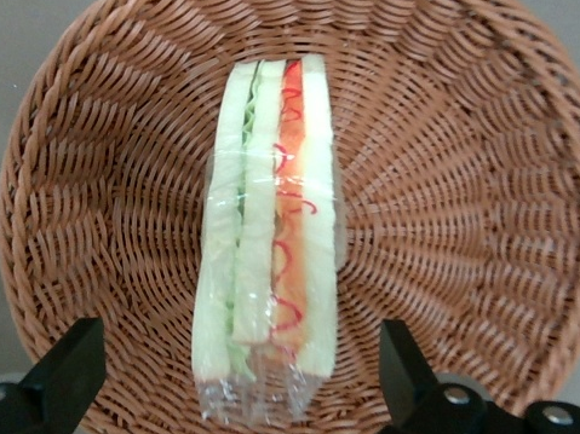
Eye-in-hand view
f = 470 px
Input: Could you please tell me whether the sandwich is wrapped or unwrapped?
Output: The sandwich is wrapped in clear plastic.
Input: After going 5 cm forward, am I still short of the basket at (472, 172)? Write 1 for yes and 0 for no.
Output: 1
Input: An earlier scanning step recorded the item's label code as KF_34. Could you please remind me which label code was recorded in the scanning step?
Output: Label code KF_34
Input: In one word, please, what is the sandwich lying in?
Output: Basket
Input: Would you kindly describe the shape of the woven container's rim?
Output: The woven container's rim is round.
Input: Work out how far left or right the basket at (472, 172) is from the claw. Report lengths in centimetres. Round it.
Output: right 12 cm
